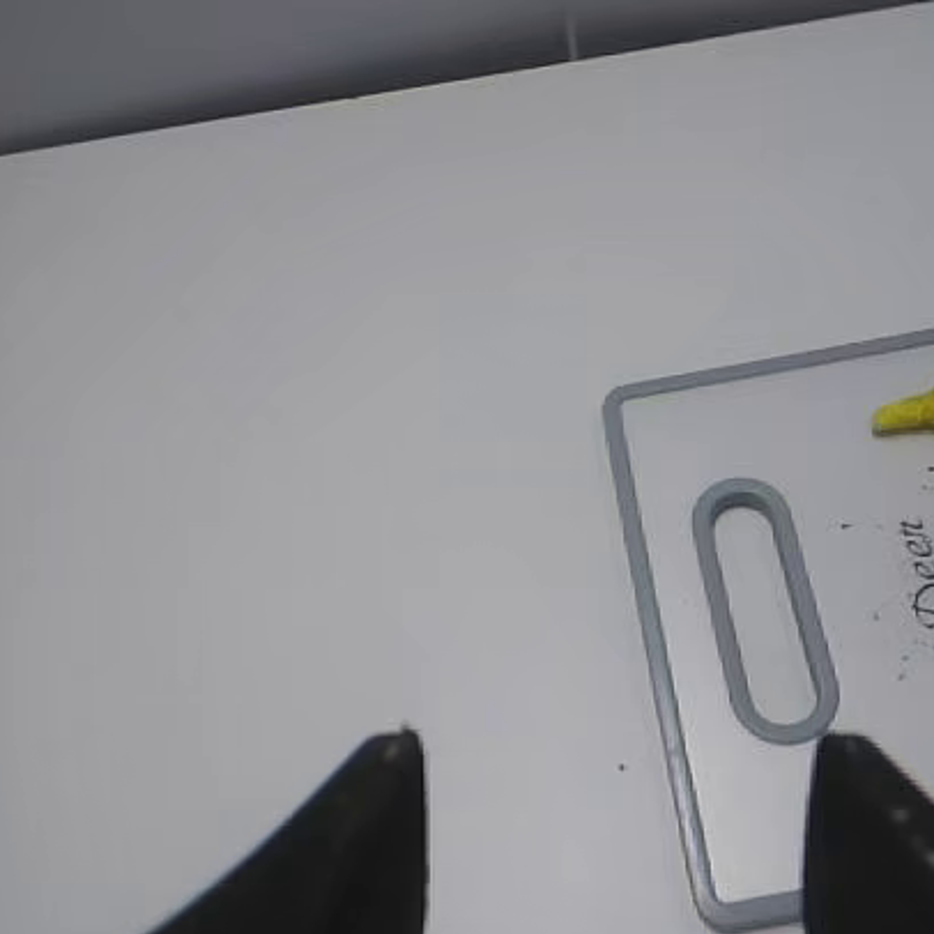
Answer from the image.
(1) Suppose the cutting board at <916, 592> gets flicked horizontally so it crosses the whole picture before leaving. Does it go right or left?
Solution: left
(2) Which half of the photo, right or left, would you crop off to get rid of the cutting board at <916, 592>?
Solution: right
